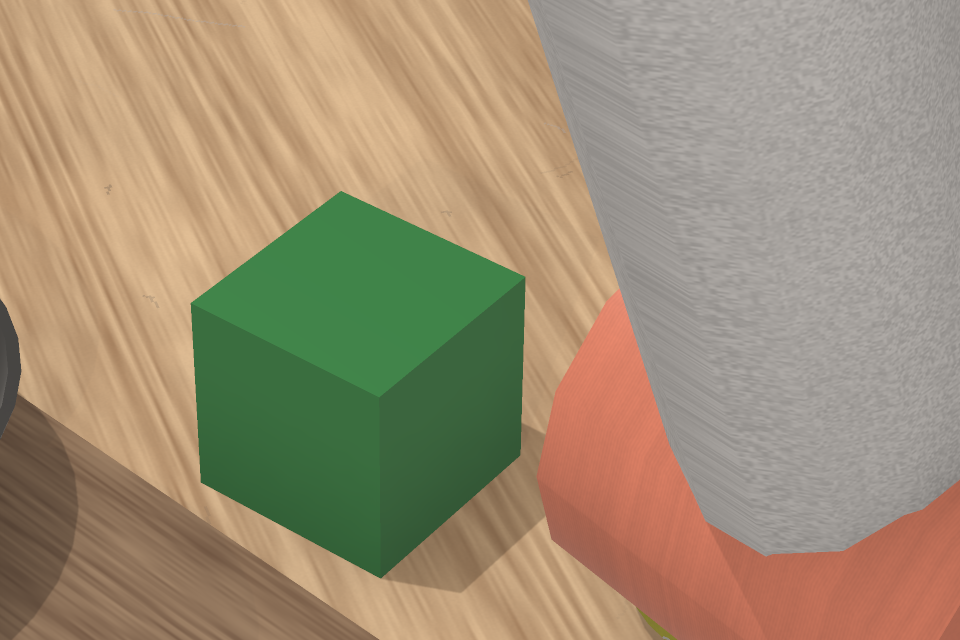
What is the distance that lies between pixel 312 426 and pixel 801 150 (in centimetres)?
29.9

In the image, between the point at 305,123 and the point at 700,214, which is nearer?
the point at 700,214

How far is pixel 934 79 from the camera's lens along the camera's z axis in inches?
16.75

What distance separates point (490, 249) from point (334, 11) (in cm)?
12.1

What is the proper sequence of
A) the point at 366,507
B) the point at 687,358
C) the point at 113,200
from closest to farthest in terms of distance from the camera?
the point at 687,358 → the point at 366,507 → the point at 113,200

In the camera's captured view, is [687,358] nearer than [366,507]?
Yes

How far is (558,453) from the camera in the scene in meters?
0.533

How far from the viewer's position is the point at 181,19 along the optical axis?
89.9 cm

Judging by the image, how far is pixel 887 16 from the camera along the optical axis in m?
0.410

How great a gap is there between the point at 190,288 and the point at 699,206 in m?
0.384

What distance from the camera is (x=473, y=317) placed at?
0.706 m

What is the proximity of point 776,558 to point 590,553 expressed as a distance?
0.166ft

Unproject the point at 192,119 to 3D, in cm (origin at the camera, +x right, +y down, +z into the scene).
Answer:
(-7.9, -5.5, 86.0)

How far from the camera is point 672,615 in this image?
0.528 metres

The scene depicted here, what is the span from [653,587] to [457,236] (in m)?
0.302

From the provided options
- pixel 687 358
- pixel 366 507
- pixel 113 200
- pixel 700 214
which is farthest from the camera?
pixel 113 200

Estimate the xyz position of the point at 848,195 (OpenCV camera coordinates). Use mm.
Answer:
(50, -17, 429)

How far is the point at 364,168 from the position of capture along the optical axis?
84.3 cm

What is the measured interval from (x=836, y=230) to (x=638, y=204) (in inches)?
1.11

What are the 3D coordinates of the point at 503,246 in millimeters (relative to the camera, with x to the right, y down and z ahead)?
(6, -19, 817)

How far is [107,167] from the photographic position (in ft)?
2.762

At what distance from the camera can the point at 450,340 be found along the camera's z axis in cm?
70.1
